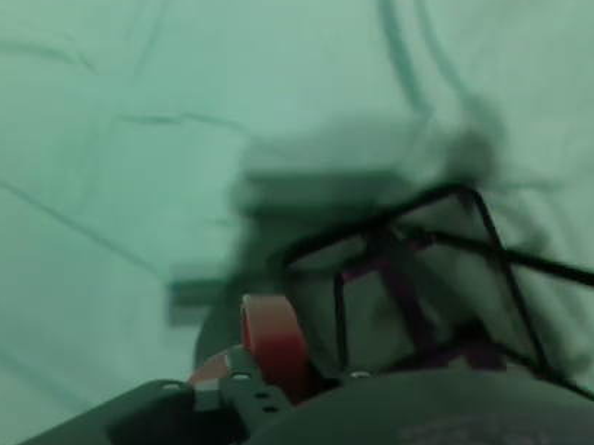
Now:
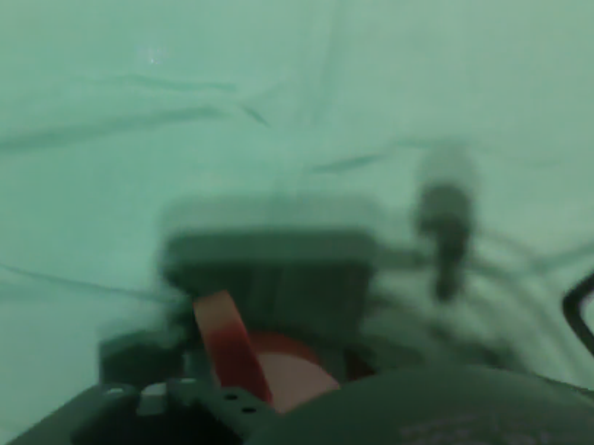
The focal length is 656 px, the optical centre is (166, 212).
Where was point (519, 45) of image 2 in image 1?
[290, 64]
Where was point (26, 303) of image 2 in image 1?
out of view
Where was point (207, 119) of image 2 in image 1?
[54, 59]
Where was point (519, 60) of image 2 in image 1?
[288, 75]
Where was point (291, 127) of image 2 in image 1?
[114, 81]
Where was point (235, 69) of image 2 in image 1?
[81, 27]
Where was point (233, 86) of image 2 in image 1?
[78, 40]
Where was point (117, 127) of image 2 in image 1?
out of view
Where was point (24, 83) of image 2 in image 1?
out of view
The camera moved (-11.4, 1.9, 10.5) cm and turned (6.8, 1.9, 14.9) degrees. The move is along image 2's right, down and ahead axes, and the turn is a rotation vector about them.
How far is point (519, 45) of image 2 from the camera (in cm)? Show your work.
In image 1: (290, 64)
Lens distortion: small
Corrected for the turn = (290, 64) rotated by (-6.8, -1.9, -14.9) degrees = (234, 121)
Shift in x = 234 - 519 = -285 px
Pixels from centre = 234 - 166 = 68 px
Depth = (focal length * move right - pixels from centre * move ahead) / shift = (656 * (-11.4) - 68 * 10.5) / (-285) = (-7478.4 - 714) / (-285) = -8192.4 / (-285) = 28.7 cm
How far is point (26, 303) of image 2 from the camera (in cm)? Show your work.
In image 1: out of view, so can't triangulate
Estimated depth ≈ 30.2 cm
